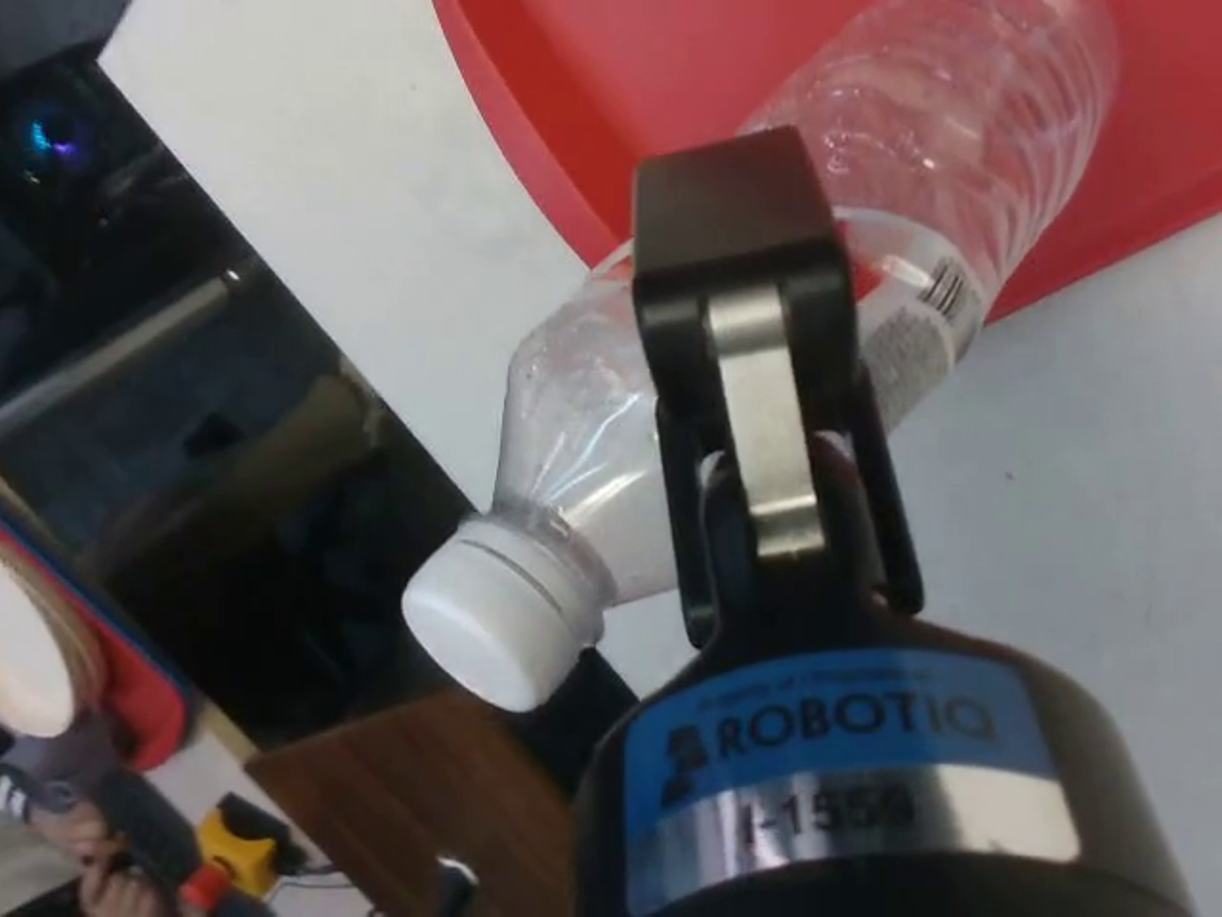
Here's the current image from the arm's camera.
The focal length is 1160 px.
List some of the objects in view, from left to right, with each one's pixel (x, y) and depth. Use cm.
- red plastic tray: [155, 703]; 113.5 cm
- yellow tool: [251, 856]; 117.8 cm
- red plastic tray: [573, 94]; 46.3 cm

